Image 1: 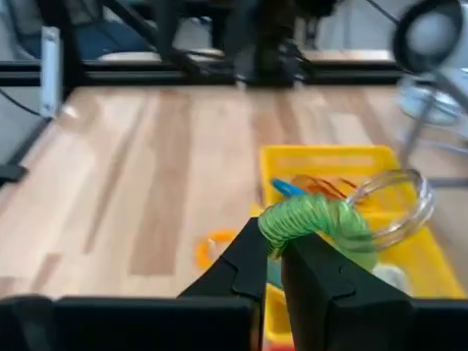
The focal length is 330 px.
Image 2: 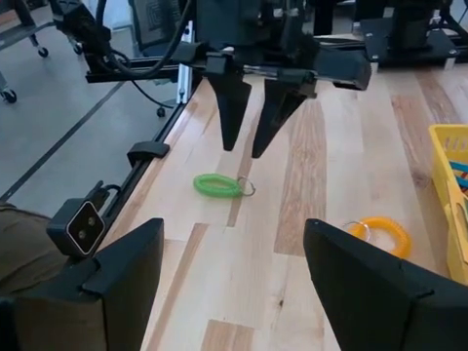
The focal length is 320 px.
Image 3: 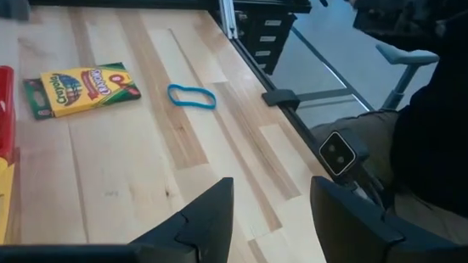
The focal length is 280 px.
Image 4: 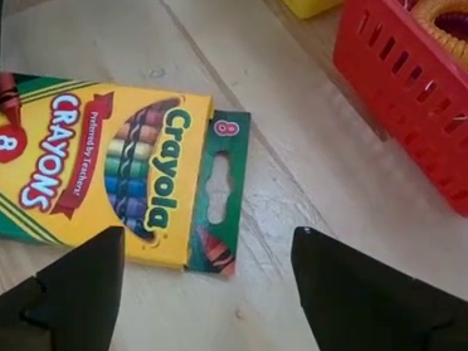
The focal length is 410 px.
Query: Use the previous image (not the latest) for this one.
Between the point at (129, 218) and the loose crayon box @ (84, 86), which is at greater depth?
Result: The loose crayon box @ (84, 86).
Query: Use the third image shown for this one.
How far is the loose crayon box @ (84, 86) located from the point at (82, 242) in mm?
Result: 194 millimetres.
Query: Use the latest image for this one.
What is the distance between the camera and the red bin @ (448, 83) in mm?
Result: 144 millimetres.
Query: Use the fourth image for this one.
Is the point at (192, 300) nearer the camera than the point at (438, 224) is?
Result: Yes.
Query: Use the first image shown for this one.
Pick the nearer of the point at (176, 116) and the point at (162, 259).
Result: The point at (162, 259).
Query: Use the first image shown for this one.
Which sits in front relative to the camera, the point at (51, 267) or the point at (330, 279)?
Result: The point at (330, 279).
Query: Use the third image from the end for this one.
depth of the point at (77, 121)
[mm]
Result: 2384 millimetres.
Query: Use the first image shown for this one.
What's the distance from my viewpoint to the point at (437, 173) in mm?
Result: 435 millimetres.
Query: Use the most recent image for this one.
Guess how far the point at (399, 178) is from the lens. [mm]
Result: 176 millimetres.
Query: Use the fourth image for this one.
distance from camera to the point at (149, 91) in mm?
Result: 171 millimetres.
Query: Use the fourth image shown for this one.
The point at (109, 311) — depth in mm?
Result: 87 millimetres.
